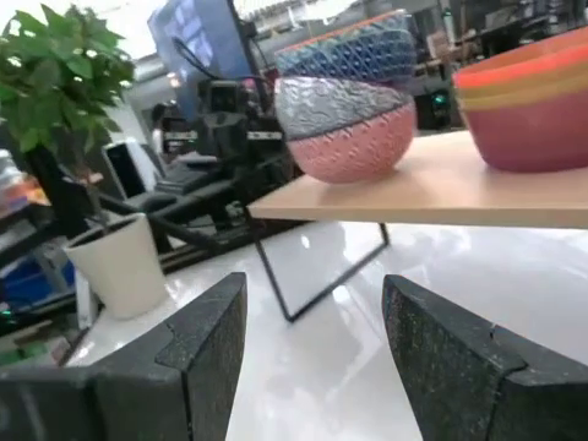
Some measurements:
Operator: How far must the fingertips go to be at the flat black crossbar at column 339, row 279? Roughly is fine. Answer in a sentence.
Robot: The flat black crossbar at column 339, row 279 lies roughly 41 cm from the fingertips.
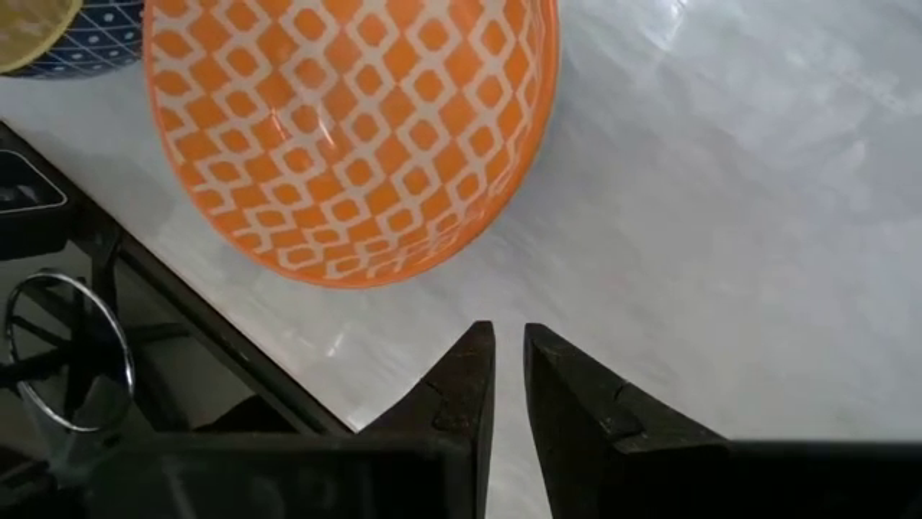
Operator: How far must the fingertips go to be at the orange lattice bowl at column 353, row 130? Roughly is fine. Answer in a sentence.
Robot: The orange lattice bowl at column 353, row 130 lies roughly 11 cm from the fingertips.
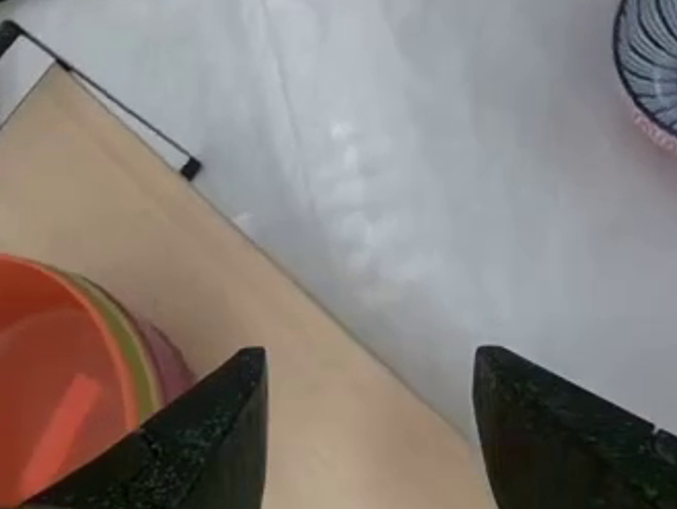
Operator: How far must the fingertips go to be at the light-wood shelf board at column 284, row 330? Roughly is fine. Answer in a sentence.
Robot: The light-wood shelf board at column 284, row 330 lies roughly 14 cm from the fingertips.
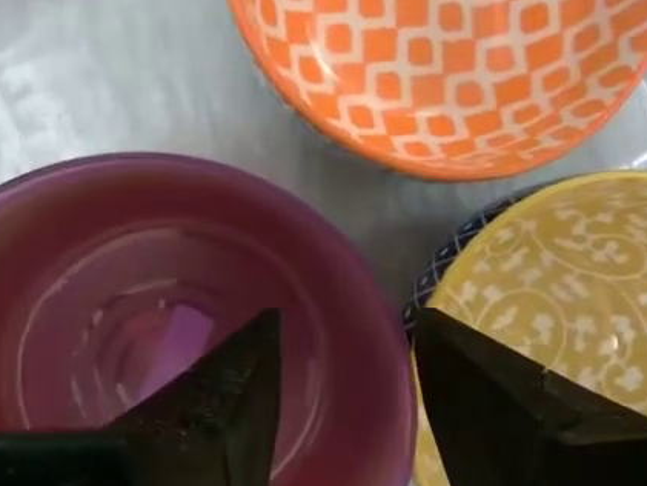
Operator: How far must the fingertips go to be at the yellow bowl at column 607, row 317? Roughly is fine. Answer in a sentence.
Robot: The yellow bowl at column 607, row 317 lies roughly 13 cm from the fingertips.
